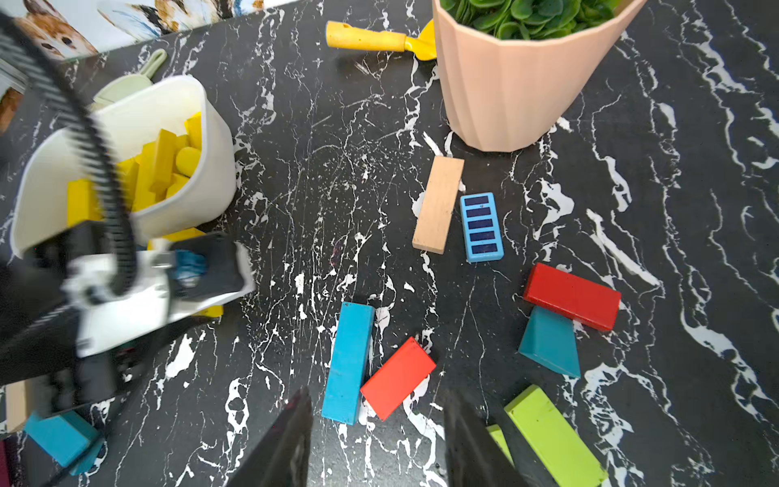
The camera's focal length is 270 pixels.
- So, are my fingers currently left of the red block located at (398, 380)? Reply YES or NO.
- YES
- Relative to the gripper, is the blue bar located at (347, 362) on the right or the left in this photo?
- Left
